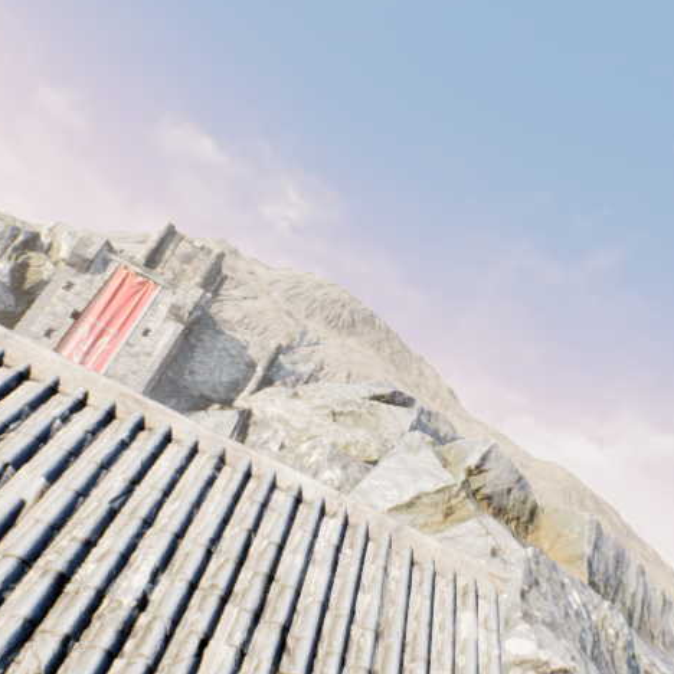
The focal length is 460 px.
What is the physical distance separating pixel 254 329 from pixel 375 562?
73.5 meters

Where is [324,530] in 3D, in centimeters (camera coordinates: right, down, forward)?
(-7, 132, 313)

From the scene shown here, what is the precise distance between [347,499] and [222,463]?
2.99ft

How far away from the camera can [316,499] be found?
127 inches

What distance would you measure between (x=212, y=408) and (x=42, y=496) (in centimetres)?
3382

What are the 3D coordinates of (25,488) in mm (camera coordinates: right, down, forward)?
(-1621, 802, 2547)

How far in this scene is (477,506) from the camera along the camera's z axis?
23.0 meters

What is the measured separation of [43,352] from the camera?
10.4 feet

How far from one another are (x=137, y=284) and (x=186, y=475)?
3412 centimetres

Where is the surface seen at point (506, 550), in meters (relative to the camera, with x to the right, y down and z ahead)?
(7.43, 9.37, 19.48)

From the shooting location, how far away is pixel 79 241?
33.9m

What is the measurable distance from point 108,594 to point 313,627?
108 centimetres

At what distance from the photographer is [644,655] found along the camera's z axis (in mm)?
17543

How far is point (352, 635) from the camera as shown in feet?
8.89

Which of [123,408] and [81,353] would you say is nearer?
[123,408]

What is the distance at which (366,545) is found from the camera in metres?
3.17

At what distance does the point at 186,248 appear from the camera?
4105 cm

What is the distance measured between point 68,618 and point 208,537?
717 mm

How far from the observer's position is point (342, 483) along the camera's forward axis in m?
26.0

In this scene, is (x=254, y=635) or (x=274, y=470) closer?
(x=254, y=635)

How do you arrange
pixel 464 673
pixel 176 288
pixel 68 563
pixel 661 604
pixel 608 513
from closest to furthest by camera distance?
pixel 68 563
pixel 464 673
pixel 661 604
pixel 176 288
pixel 608 513

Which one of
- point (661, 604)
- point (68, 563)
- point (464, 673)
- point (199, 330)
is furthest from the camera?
point (199, 330)

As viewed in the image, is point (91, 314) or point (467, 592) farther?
point (91, 314)
